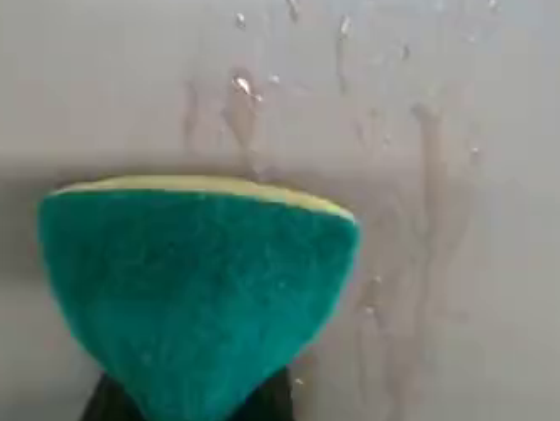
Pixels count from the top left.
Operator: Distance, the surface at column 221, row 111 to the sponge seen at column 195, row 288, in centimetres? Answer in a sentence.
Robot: Going straight from the surface at column 221, row 111 to the sponge seen at column 195, row 288 covers 5.4 cm.
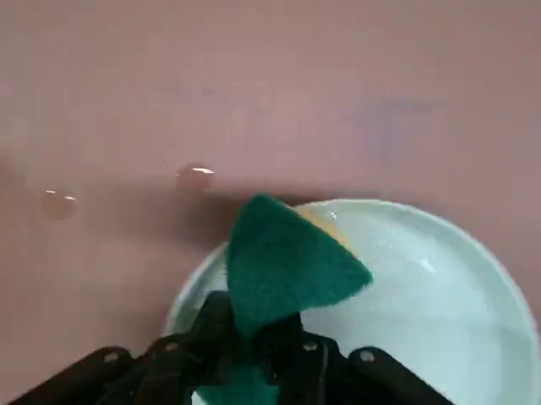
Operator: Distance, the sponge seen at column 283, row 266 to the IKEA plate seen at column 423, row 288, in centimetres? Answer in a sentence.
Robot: Going straight from the sponge seen at column 283, row 266 to the IKEA plate seen at column 423, row 288 covers 8.7 cm.
